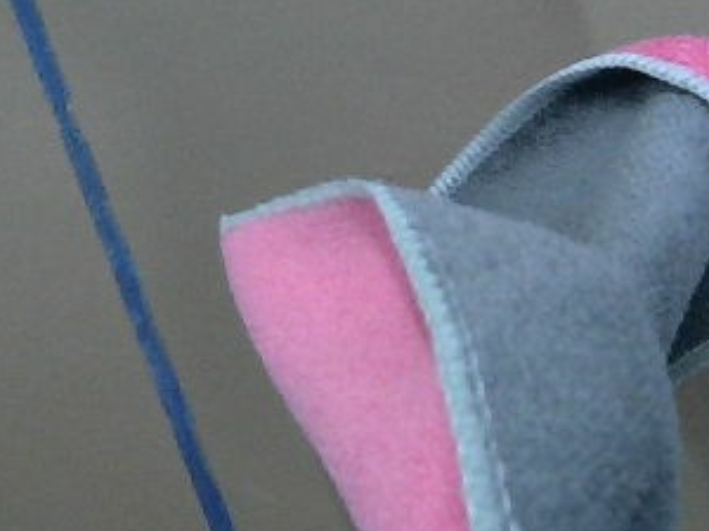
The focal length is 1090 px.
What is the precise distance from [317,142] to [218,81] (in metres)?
0.042

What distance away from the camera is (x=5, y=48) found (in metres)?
0.405

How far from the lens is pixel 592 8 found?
360 millimetres

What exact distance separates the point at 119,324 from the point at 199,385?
0.038 m

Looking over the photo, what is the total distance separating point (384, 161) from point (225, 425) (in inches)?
4.74

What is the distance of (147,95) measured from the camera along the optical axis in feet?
1.310

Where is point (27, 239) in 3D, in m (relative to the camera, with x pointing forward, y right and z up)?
(0.423, -0.124, 0.010)

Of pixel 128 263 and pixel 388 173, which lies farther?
pixel 128 263

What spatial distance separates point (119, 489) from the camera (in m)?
0.443

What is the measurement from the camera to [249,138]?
0.396 m

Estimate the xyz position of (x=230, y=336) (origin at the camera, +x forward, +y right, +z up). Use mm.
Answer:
(418, -46, -26)

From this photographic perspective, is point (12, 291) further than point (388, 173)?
Yes

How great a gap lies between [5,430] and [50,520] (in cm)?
4.0

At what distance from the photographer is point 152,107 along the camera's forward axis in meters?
0.400

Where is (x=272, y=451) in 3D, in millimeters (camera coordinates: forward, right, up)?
(426, -31, -70)

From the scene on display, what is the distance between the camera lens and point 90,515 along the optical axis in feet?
1.472

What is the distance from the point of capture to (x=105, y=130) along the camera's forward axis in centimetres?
40.6

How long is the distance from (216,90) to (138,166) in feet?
0.138

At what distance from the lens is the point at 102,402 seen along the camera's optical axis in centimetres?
43.5

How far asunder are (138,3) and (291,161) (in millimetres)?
80
